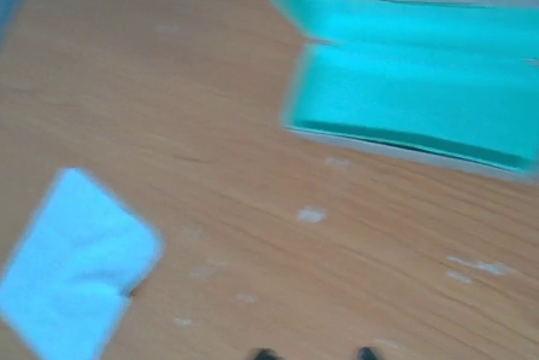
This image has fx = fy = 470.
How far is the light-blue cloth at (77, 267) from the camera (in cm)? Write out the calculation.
True size ≈ 14.2 cm
Endpoints: (30, 347), (119, 199)
Size in the image = sqrt((119 - 30)^2 + (347 - 199)^2) = 173 px
Depth = focal length * true size / size in the image = 470 * 14.2 / 173 = 38.6 cm
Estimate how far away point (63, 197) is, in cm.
40.7
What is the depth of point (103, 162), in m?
0.399
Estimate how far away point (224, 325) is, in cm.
31.8
